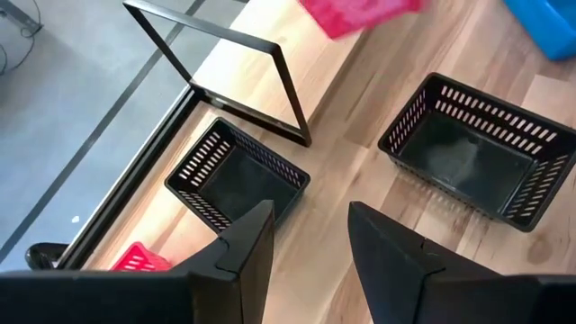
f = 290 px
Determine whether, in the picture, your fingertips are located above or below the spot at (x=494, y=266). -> The fingertips appear above the spot at (x=494, y=266) in the picture.
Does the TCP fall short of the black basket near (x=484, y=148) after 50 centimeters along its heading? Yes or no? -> no
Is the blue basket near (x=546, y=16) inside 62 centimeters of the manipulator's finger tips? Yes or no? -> yes
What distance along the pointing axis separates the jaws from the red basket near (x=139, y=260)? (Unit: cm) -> About 20.1 centimeters, forward only.
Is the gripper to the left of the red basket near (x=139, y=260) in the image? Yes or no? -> no
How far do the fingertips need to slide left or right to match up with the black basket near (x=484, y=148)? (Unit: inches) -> 8.6 inches right, more or less.
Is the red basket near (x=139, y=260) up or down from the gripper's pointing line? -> Go down.
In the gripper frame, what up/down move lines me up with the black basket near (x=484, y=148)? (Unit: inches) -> Move 1.7 inches down.
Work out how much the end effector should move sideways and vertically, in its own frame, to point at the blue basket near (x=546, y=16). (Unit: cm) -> You'd move 28.6 centimeters right and 10.3 centimeters up.
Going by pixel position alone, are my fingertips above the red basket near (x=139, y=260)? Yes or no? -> Yes.
